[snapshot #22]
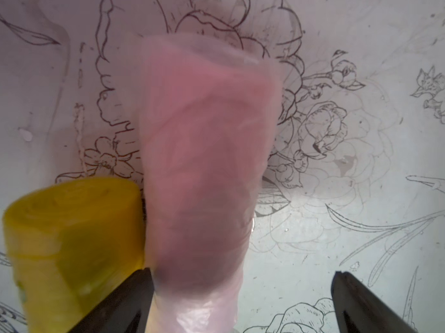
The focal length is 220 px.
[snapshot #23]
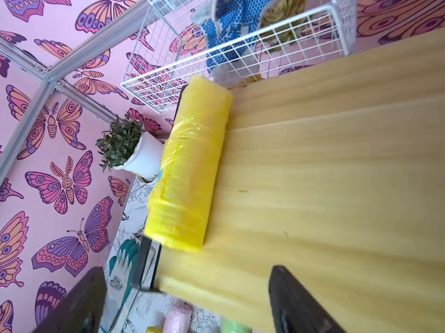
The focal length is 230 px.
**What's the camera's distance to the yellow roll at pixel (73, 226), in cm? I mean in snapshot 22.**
8.8

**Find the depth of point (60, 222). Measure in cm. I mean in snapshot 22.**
8.8

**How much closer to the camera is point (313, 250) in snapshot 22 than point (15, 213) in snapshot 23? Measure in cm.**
45.4

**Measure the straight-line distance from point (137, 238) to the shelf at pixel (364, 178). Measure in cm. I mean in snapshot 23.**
68.7

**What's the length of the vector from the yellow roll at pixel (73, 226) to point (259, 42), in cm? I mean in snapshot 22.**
11.2

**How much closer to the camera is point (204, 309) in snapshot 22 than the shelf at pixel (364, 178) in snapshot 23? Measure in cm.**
6.7

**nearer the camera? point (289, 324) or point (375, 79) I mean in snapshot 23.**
point (289, 324)

